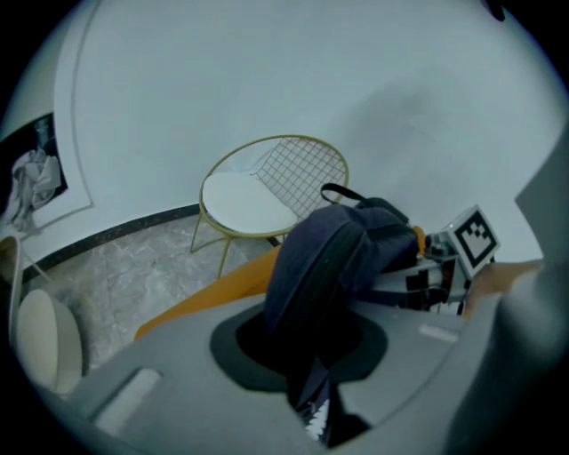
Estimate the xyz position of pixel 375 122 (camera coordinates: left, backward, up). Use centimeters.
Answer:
(-32.1, -36.7, 38.2)

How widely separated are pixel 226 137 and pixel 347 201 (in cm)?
78.6

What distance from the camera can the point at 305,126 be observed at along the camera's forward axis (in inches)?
20.54

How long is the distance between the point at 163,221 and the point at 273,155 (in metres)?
0.93

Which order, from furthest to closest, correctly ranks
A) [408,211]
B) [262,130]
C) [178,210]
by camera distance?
[178,210], [262,130], [408,211]

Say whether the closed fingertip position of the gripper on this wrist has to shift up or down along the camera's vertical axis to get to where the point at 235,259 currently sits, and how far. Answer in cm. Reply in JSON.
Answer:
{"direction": "down", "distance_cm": 15.8}

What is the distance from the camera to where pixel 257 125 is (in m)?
0.64

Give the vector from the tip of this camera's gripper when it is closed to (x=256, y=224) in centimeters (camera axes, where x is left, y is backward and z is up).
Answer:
(10.2, -28.3, 5.8)

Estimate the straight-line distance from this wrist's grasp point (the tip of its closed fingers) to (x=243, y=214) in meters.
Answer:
0.35

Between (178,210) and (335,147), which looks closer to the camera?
(335,147)

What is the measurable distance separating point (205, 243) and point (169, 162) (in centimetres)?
57.2

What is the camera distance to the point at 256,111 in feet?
2.00

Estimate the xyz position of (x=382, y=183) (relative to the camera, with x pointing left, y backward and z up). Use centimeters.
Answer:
(-34.8, -42.2, 15.7)

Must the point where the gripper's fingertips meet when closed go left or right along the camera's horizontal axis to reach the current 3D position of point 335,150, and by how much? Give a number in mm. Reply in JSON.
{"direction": "right", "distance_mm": 180}

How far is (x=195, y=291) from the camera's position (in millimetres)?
618

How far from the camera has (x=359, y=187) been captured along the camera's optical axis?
0.47 meters

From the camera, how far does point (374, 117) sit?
36.2 centimetres

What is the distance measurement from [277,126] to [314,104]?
20.9 centimetres

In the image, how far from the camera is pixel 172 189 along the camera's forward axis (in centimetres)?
72.0

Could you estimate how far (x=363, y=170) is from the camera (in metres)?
0.45

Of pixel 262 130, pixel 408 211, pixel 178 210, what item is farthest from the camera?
pixel 178 210

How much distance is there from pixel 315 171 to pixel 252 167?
0.36 meters

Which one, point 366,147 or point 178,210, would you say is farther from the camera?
point 178,210

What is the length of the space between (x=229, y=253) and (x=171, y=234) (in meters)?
0.47

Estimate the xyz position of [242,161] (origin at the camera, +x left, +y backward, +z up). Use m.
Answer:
(0.261, -0.701, 0.371)

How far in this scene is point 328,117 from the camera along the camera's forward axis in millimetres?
455

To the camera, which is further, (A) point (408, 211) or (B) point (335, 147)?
(B) point (335, 147)
